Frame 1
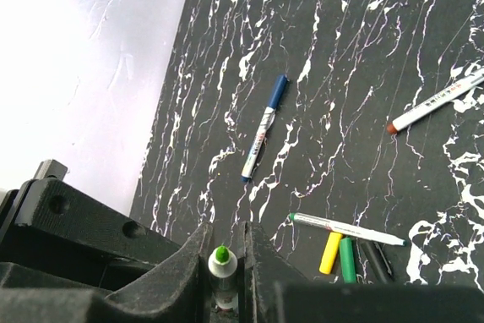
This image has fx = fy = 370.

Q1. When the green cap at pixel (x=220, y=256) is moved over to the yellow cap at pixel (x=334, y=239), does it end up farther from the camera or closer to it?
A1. Farther

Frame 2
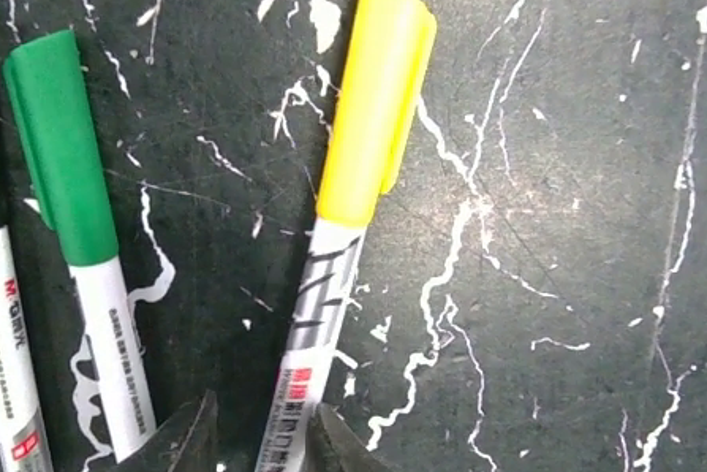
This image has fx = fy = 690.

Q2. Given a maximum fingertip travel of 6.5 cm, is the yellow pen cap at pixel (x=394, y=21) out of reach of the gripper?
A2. Yes

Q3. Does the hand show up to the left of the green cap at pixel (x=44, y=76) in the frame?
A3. No

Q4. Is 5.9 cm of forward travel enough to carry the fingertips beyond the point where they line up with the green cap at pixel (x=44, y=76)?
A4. Yes

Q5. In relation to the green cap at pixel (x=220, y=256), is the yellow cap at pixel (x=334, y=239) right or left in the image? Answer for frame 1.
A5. Right

